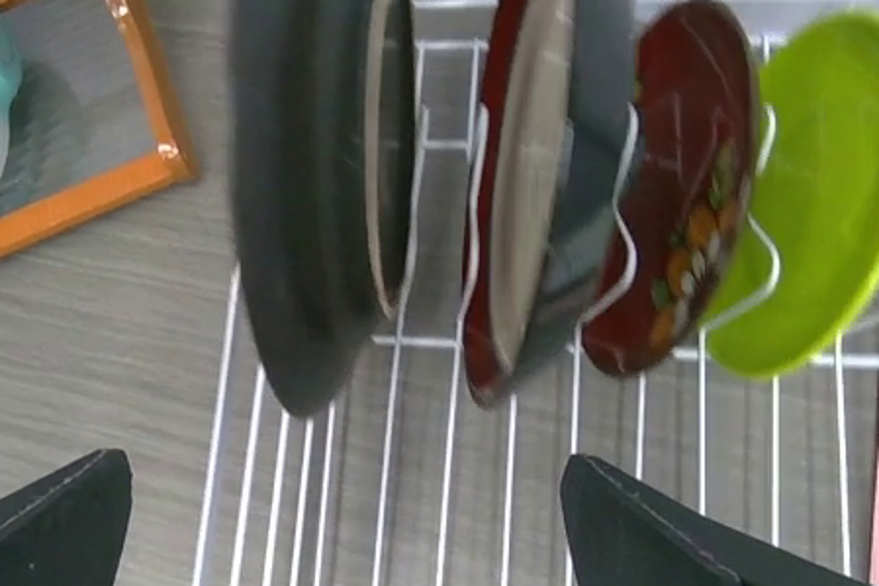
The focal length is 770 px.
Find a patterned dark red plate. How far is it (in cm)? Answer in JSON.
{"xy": [686, 204], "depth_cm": 31.3}
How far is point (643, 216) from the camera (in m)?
0.335
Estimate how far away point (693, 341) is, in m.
0.387
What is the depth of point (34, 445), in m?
0.442
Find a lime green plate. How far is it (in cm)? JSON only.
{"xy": [846, 83], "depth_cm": 30.7}
